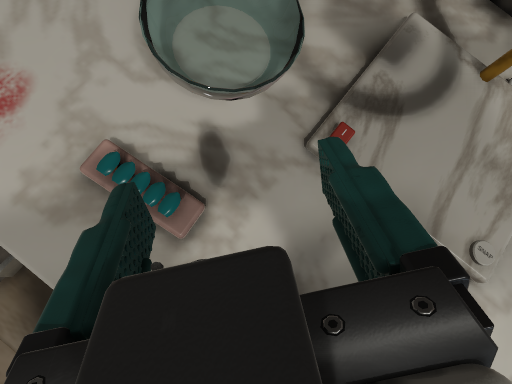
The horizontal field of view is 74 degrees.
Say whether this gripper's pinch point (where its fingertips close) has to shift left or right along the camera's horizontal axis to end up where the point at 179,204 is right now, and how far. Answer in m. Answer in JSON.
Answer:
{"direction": "left", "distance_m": 0.050}

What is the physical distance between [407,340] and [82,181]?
0.898 feet

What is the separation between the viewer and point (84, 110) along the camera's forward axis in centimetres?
28.8

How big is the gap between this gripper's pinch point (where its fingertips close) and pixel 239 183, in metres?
0.136

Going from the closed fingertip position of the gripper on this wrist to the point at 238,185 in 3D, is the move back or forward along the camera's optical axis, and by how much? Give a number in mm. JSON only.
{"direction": "forward", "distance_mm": 135}

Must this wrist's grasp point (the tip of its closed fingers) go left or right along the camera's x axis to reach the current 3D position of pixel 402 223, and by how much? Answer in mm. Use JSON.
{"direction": "right", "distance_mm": 53}

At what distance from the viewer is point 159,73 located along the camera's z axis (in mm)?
307

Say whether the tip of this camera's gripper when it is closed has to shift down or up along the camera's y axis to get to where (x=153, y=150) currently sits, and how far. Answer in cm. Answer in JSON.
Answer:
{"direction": "up", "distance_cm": 3.2}

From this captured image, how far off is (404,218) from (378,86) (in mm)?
260

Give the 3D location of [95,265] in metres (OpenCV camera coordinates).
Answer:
(-0.052, 0.024, 0.109)

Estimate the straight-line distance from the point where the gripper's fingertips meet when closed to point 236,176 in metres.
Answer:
0.137

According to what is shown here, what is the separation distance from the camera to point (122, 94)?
29.7 centimetres

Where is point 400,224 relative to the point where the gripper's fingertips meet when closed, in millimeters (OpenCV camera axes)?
(53, 12, -61)

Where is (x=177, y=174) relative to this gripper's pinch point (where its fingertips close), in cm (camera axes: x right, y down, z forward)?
(-5.6, -1.2, 12.9)

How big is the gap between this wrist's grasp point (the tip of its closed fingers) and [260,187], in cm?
13.9

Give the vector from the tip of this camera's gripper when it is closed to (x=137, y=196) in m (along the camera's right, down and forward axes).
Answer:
(-0.042, 0.005, -0.008)

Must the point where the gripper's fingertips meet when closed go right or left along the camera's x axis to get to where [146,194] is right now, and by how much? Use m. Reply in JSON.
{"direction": "left", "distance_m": 0.072}

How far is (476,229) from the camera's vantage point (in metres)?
0.302

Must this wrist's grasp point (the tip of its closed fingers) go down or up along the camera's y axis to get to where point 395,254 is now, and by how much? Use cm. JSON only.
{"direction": "down", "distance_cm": 2.0}

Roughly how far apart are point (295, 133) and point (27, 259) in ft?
0.791
